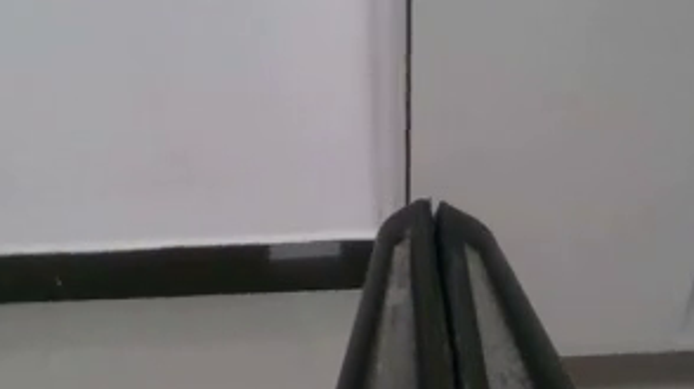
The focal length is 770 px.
| point column 31, row 255 camera range (cm) | 72.5 |
| point column 159, row 291 camera range (cm) | 75.1 |
| distance from point column 31, row 255 to point column 3, row 90 (cm) | 16.1 |
| closer to viewer point column 456, row 97 vs point column 215, row 149 | point column 456, row 97 |
| real distance point column 215, row 149 to point column 50, row 225 (cm) | 17.5 |
| depth reading for point column 3, row 90 (cm) | 65.1 |
| camera-to-point column 50, row 225 distance (cm) | 71.7 |
